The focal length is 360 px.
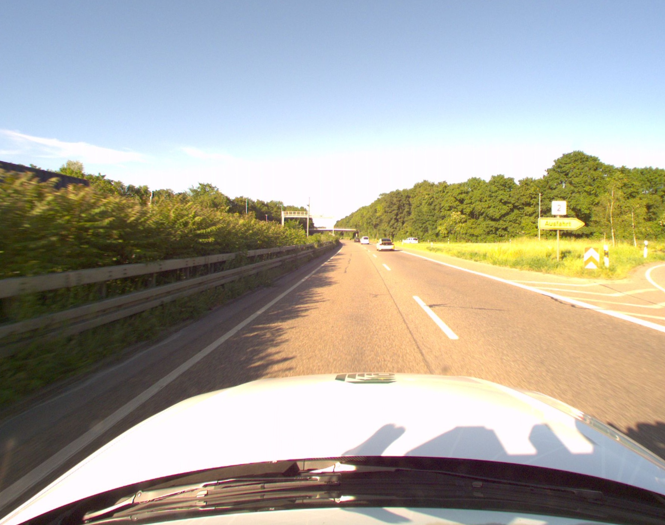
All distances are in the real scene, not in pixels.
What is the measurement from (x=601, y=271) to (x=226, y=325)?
12.4 metres

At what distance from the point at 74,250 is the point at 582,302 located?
377 inches

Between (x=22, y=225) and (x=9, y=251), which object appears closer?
(x=22, y=225)

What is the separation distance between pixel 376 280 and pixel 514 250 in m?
14.8

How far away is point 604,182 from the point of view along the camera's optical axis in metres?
56.3

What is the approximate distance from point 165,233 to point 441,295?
21.9ft

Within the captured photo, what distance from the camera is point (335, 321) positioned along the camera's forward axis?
22.3 ft

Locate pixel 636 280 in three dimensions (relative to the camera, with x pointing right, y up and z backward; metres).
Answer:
(10.48, -0.61, -11.78)

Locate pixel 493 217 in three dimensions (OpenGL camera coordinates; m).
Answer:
(33.78, 9.30, -72.97)

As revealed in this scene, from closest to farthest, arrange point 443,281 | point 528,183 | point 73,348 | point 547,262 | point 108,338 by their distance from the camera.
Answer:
point 73,348 → point 108,338 → point 443,281 → point 547,262 → point 528,183

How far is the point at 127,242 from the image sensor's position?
20.1 feet

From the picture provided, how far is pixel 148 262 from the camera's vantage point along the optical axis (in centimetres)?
666

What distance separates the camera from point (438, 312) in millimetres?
7389

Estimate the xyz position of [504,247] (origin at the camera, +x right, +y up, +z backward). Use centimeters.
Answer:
(1275, 108, -2582)

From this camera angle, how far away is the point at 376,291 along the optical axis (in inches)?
414

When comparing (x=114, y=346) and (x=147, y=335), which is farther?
(x=147, y=335)

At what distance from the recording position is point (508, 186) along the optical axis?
6876cm

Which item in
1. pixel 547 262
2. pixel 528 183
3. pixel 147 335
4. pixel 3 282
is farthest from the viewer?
pixel 528 183

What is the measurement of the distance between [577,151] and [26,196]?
76.7 metres

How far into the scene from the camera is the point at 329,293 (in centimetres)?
1022

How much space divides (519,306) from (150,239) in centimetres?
753

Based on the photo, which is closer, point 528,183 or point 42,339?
point 42,339

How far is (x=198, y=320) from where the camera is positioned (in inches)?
286
